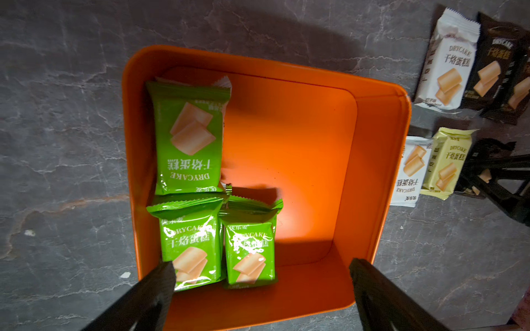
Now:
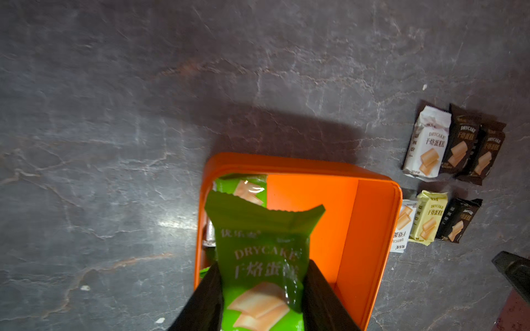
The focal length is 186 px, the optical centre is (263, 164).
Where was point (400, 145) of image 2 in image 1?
[411, 68]
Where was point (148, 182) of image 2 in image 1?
[88, 103]
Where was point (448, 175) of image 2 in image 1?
[474, 112]
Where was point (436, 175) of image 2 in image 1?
[457, 105]
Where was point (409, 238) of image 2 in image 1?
[422, 189]
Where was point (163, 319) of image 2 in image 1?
[129, 273]
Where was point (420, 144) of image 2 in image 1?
[438, 63]
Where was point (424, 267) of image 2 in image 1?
[441, 227]
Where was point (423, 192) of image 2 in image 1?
[441, 130]
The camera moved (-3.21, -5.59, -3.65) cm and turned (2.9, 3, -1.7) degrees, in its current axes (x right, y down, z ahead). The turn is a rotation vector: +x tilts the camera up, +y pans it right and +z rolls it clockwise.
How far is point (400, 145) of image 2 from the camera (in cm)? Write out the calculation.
Same point in image 1: (411, 68)
Lens distortion: small, but non-square pixels can throw off triangulation
Depth by eye: about 24.3 cm
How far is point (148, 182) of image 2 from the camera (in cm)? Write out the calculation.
Same point in image 1: (88, 103)
Lens distortion: small
With the camera's turn undone = (88, 103) rotated by (-2.9, -3, 1.7) degrees = (74, 105)
Parallax in y = 105 - 182 = -77 px
Pixels from centre = 105 - 164 = -59 px
Depth = (focal length * move down - pixels from centre * move ahead) / parallax = (186 * (-5.59) - (-59) * (-3.65)) / (-77) = (-1039.74 - 215.35) / (-77) = -1255.09 / (-77) = 16.3 cm
